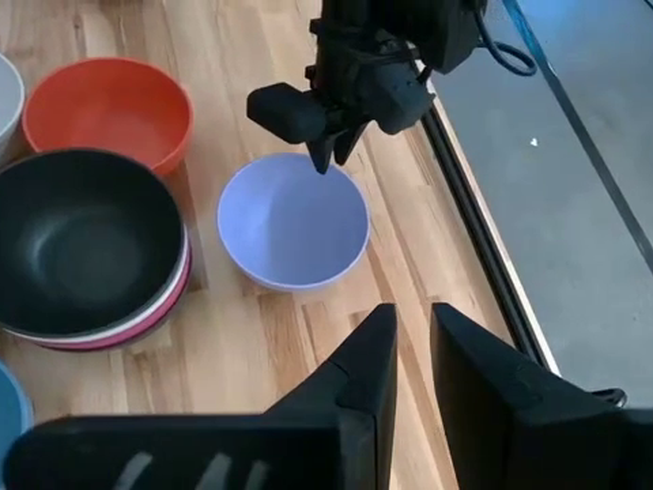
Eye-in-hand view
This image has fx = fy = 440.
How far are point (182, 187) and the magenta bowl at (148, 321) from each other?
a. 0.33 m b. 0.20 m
b
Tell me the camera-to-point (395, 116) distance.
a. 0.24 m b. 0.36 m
b
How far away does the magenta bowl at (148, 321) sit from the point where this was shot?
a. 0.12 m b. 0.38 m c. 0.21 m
b
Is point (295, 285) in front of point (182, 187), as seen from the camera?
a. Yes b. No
a
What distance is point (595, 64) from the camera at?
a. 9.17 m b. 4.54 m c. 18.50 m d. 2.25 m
d
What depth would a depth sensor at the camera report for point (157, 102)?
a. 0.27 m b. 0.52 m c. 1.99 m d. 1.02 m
b
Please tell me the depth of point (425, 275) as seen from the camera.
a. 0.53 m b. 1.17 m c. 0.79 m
a
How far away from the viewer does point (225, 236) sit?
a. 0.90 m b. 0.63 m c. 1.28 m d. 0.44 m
d
